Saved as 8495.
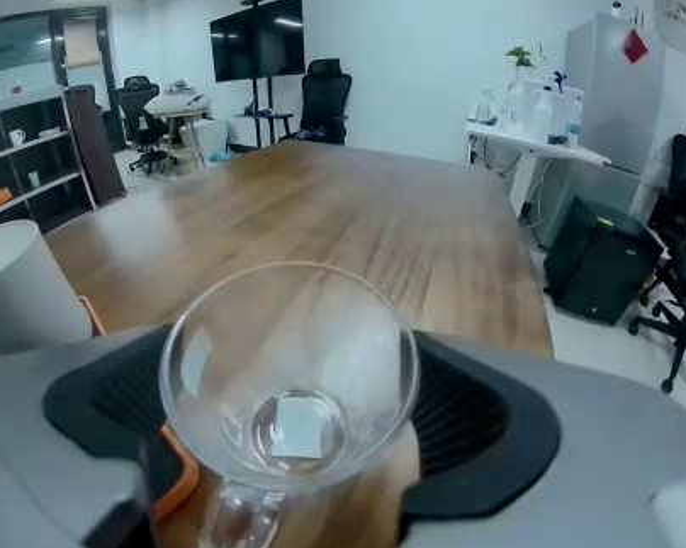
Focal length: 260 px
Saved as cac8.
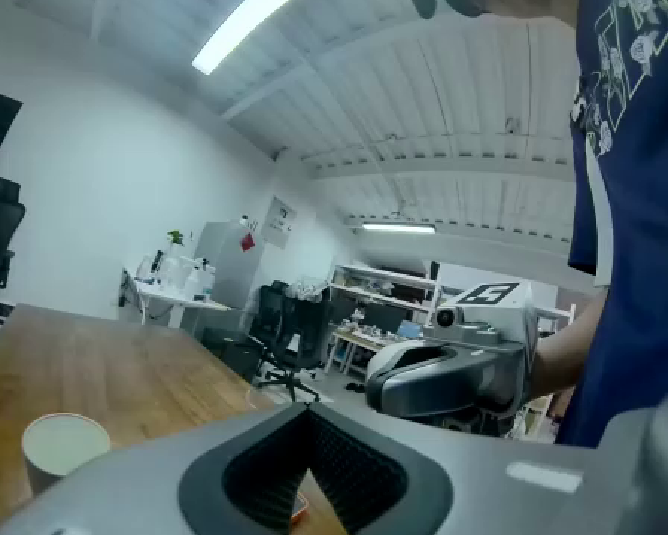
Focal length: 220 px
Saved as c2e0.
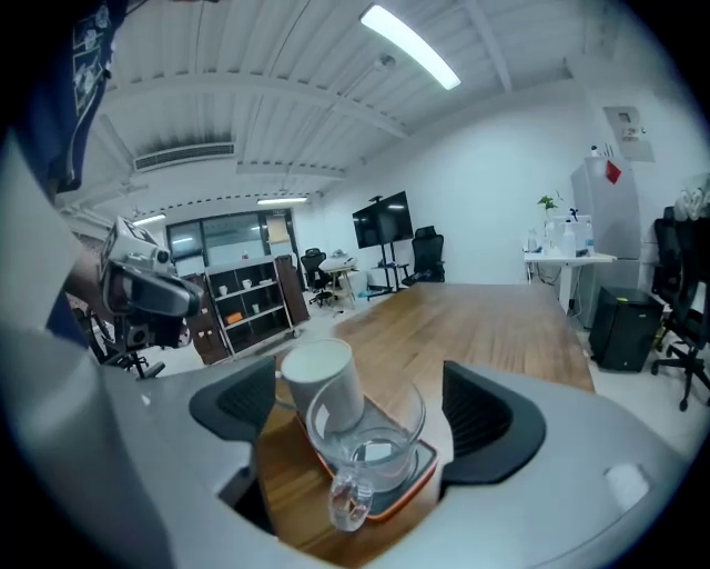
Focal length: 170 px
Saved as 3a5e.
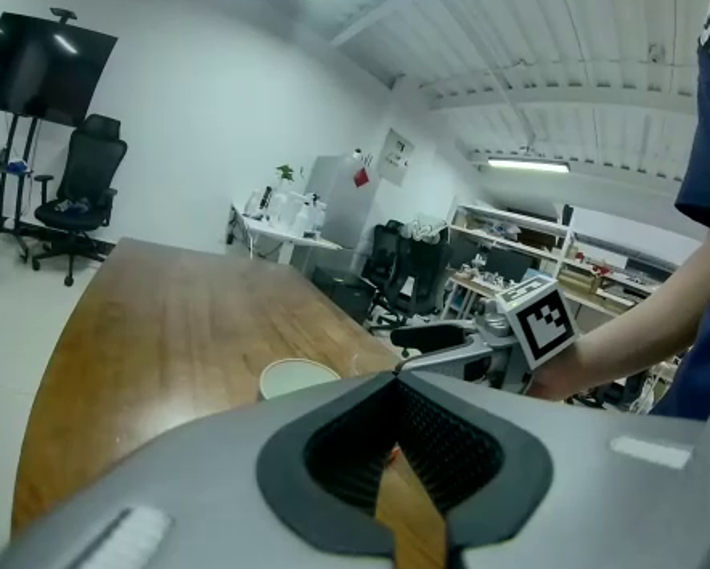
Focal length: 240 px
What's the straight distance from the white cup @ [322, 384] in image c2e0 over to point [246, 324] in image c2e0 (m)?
Just about 2.18 m.

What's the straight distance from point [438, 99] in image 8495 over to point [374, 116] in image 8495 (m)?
It's about 0.59 m.

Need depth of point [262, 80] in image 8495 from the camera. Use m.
About 2.22 m.

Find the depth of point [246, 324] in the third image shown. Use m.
Looks like 1.82 m.

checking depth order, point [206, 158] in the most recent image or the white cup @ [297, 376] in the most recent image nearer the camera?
The white cup @ [297, 376] in the most recent image sits closer.

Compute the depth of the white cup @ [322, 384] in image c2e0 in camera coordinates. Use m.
Maybe 0.14 m.

